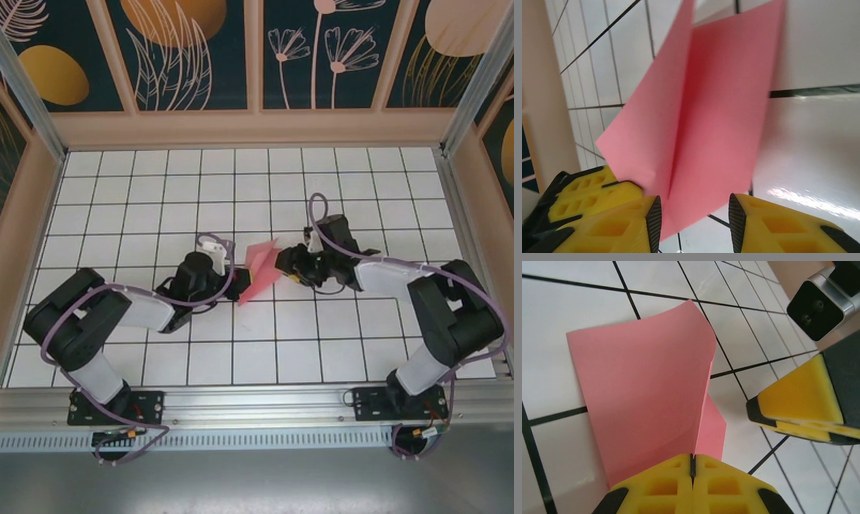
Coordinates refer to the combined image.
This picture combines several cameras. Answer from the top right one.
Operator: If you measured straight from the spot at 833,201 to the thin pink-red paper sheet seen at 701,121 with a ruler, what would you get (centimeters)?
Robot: That's roughly 9.1 cm.
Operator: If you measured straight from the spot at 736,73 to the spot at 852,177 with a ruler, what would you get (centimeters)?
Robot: That's roughly 8.0 cm.
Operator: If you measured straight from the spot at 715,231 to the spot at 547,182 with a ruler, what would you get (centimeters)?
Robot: That's roughly 62.5 cm.
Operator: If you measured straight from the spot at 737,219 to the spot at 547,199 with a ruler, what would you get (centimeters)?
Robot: That's roughly 15.3 cm.
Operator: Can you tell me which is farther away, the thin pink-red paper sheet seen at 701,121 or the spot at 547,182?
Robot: It's the spot at 547,182.
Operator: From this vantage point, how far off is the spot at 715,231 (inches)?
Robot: It's 7.0 in away.
